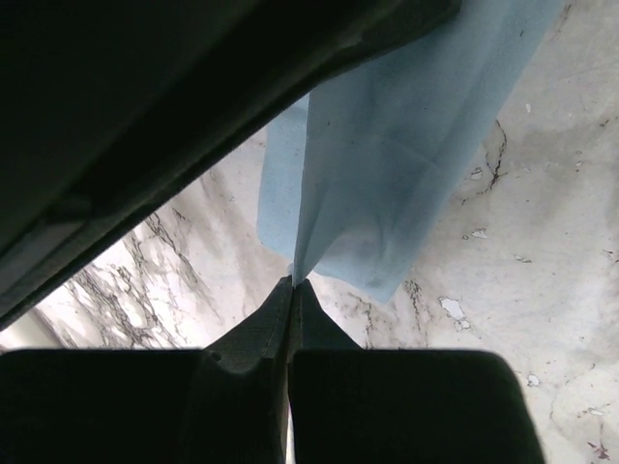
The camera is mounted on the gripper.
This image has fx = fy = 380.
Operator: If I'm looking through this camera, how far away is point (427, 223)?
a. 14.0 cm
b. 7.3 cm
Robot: a.
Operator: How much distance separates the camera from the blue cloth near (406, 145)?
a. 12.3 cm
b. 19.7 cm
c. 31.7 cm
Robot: a.
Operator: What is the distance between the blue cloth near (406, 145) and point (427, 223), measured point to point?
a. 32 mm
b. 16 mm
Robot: a.
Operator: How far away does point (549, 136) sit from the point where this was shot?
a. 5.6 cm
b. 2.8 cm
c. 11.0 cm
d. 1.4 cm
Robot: c.
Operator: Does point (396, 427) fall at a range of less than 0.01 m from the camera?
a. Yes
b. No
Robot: b.
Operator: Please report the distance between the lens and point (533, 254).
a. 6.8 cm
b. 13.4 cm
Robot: b.
